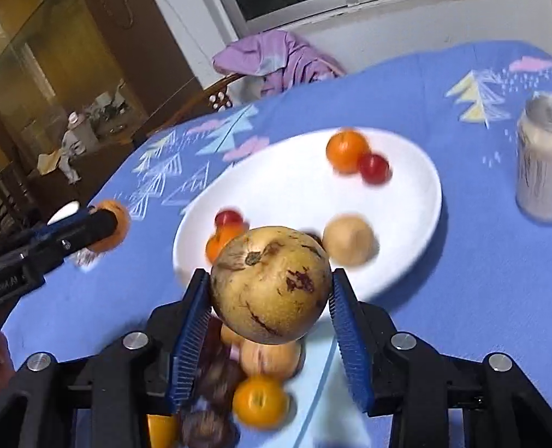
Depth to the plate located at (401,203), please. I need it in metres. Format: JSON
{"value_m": 0.297}
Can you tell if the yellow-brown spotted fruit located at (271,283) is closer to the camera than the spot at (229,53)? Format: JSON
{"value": true}
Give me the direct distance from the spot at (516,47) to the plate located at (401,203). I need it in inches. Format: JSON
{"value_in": 15.6}
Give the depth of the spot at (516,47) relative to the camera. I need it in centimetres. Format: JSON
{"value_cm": 38.9}
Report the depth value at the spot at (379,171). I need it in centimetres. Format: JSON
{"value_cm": 31.5}
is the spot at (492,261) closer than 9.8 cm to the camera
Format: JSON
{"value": false}
